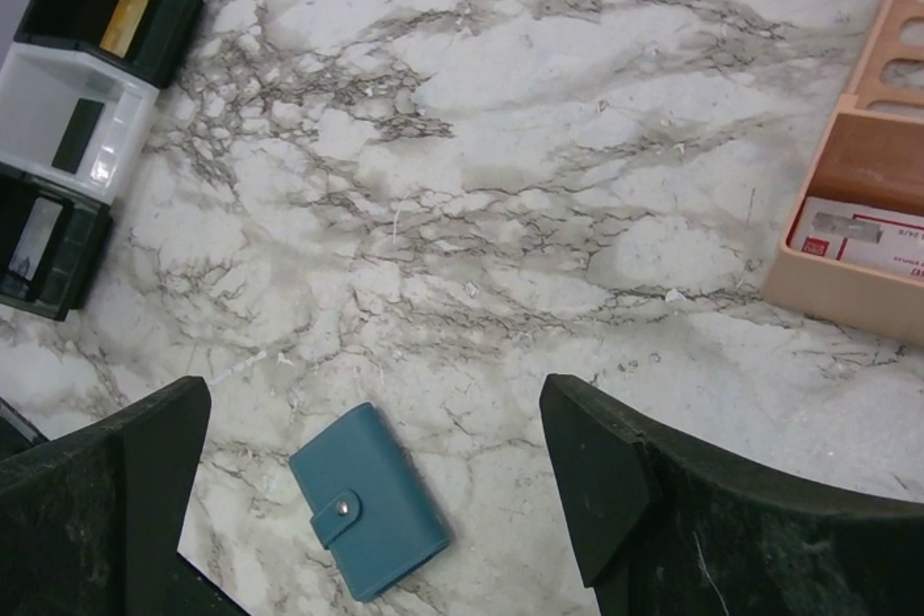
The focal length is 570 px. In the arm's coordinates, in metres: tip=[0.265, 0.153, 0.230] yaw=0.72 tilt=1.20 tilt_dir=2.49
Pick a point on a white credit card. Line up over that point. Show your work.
White credit card: at (862, 235)
Going straight down, the gripper lands at: (555, 433)
Offset right in the picture ≈ 0.164 m
Offset up in the picture ≈ 0.089 m
Picture right, in the arm's axes = (cos(yaw), sin(yaw)) = (cos(0.72), sin(0.72)) = (0.752, 0.659)
Picture up, in the arm's axes = (-sin(yaw), cos(yaw)) = (-0.659, 0.752)
Move = offset right · picture right + offset up · picture up = 0.164 · (0.752, 0.659) + 0.089 · (-0.659, 0.752) = (0.065, 0.175) m
New position = tip + move = (0.265, 0.153) + (0.065, 0.175) = (0.330, 0.328) m
Distance to move = √(0.065² + 0.175²) = 0.187 m
Lined up before moving (within 0.02 m)? 0.187 ≥ 0.02, so no
